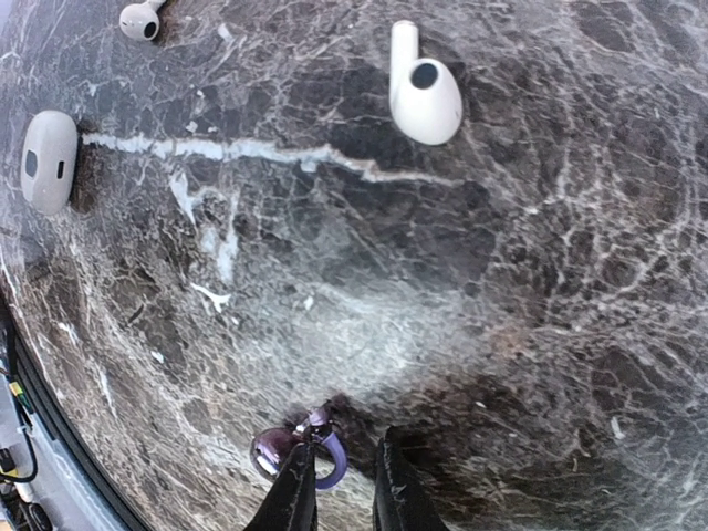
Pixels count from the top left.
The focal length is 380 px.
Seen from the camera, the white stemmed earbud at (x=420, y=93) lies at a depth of 6.3 cm.
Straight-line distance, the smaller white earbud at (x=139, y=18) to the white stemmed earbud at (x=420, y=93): 12.0 cm.
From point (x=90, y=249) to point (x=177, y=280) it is 7.2 cm.
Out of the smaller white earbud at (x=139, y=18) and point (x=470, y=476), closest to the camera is point (x=470, y=476).
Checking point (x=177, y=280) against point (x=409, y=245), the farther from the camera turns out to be point (x=177, y=280).
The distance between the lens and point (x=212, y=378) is 12.2 cm.
